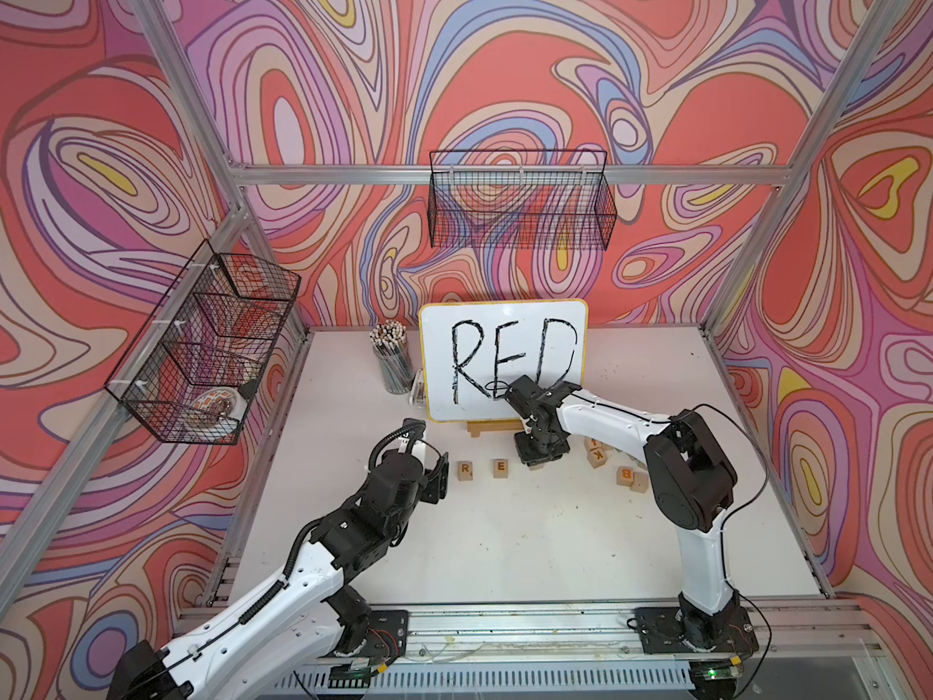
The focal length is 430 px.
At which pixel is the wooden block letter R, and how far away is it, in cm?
(465, 471), 91.8 cm
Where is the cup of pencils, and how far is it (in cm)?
(389, 340), 94.7 cm
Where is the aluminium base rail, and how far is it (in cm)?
(374, 650), 72.9 cm
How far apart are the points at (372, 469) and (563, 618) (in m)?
0.470
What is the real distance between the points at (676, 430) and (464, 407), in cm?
49.4
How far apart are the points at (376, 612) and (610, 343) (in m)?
0.900
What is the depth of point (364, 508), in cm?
59.4
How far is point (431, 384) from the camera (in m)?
0.933
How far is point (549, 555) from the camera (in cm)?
84.1
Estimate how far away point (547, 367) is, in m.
0.923
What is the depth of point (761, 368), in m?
1.041
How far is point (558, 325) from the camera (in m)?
0.889
